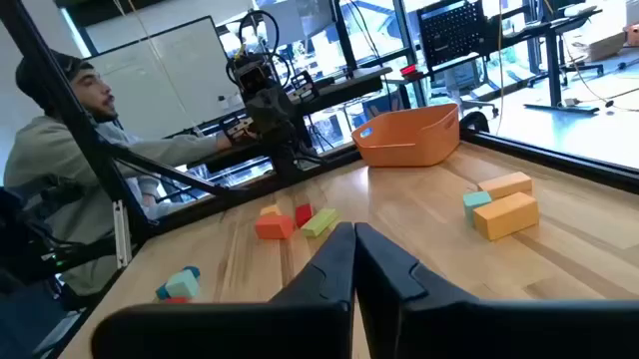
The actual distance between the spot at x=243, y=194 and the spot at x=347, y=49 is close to one hundred five centimetres.
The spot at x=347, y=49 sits one hundred fifty-two centimetres from the camera.
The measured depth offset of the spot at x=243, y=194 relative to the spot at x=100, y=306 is twenty-three centimetres.
